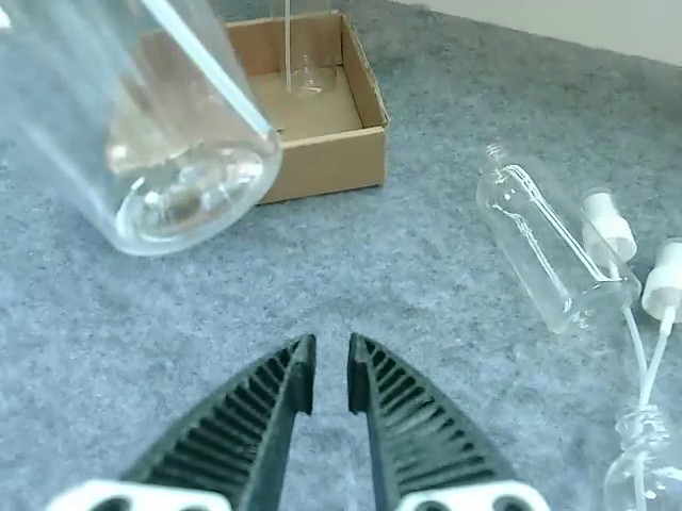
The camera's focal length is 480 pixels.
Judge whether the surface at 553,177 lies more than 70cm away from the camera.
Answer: no
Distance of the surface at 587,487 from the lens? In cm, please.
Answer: 18.3cm
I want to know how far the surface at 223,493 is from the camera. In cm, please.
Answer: 7.7cm
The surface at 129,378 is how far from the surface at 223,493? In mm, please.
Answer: 165mm
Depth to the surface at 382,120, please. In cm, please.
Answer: 27.1cm
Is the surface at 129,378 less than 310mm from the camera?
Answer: yes
